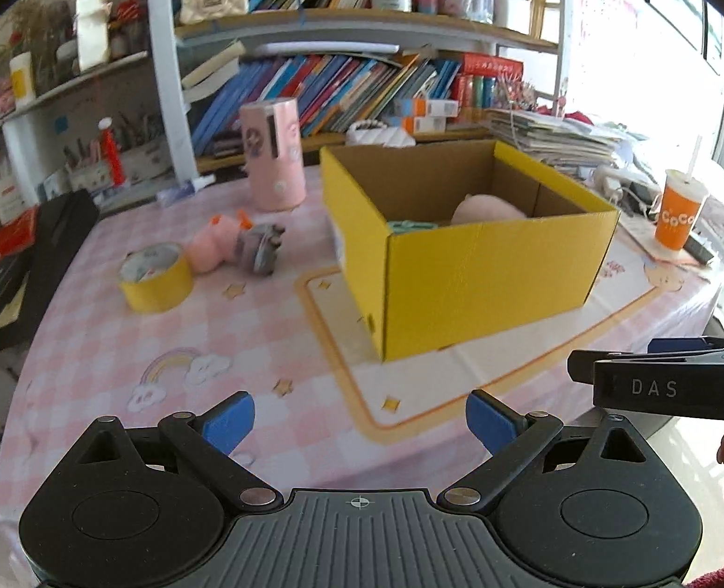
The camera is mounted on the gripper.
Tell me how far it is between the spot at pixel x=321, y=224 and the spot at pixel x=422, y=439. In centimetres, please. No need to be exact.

around 32 cm

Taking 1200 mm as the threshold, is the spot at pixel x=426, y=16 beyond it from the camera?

nope

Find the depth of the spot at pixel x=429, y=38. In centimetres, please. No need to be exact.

around 74 cm

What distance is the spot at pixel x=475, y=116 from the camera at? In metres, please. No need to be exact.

around 0.83 m

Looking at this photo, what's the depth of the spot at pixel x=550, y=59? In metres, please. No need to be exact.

around 0.87 m

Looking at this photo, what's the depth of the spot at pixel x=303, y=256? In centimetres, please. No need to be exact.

around 41 cm

